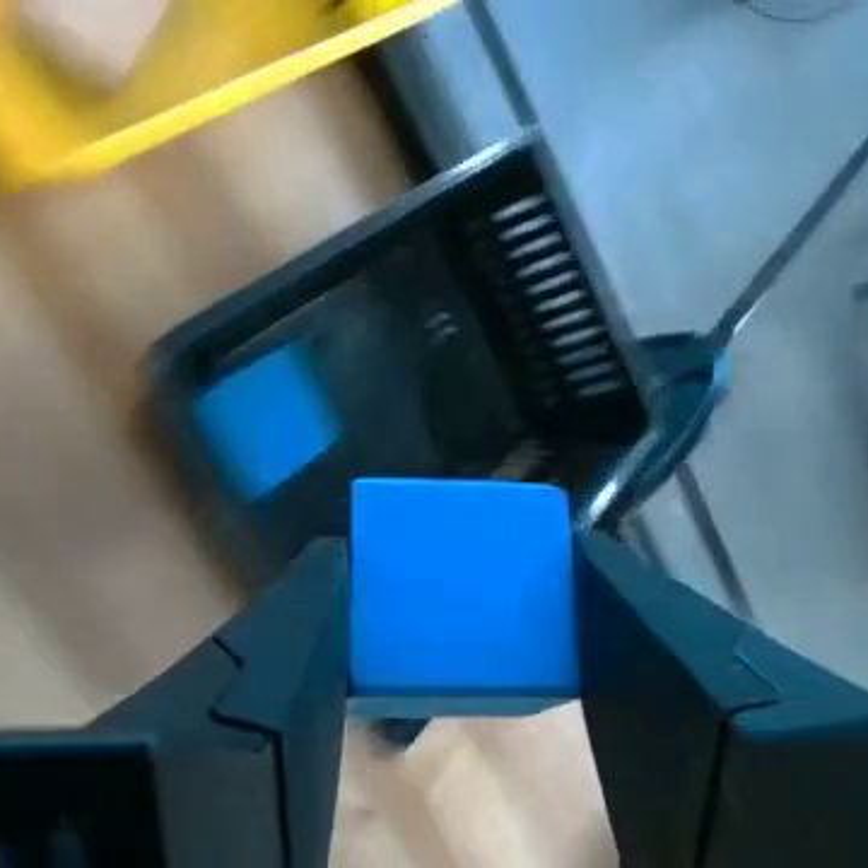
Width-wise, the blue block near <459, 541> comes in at 2.7 cm.
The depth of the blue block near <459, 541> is 9.5 cm.
